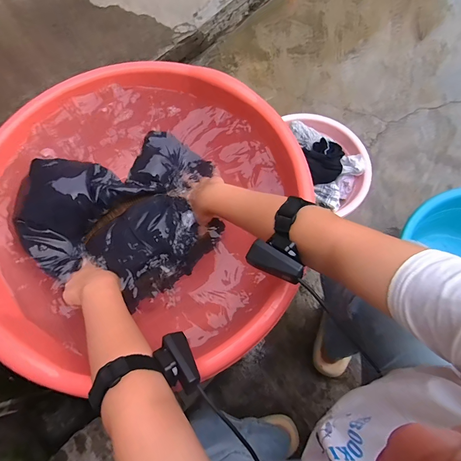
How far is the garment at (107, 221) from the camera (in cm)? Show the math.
Opposite edges: (14, 224), (225, 225)
True size ~ 37.9 cm
Size in pixels = sqrt((225 - 14)**2 + (225 - 224)**2) = 211 px
Focal length ~ 310 px
Distance = focal length * true size / size in pixels = 310 * 37.9 / 211 = 55.7 cm
